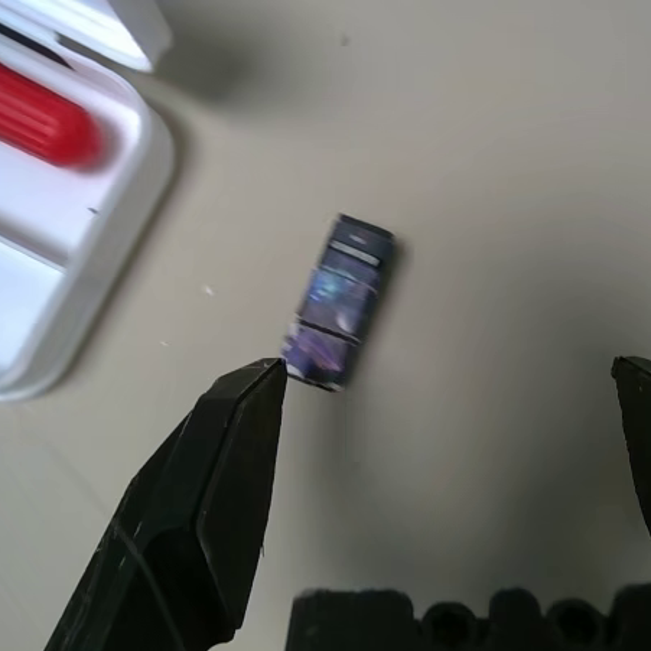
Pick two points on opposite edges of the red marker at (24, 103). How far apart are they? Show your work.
Real size ≈ 1.6 cm
Edge pixels: (6, 141), (35, 83)
Size in the image = √((35 - 6)² + (141 - 83)²) = 65 px
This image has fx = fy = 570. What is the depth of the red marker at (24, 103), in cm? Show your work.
Depth = focal length · real size / size in the image = 570 · 1.6 / 65 = 14.0 cm
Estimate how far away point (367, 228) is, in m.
0.142
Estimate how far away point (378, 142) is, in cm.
15.9
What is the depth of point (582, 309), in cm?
15.7
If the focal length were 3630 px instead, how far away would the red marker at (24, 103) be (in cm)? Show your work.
Depth = focal length · real size / size in the image = 3630 · 1.6 / 65 = 89.4 cm
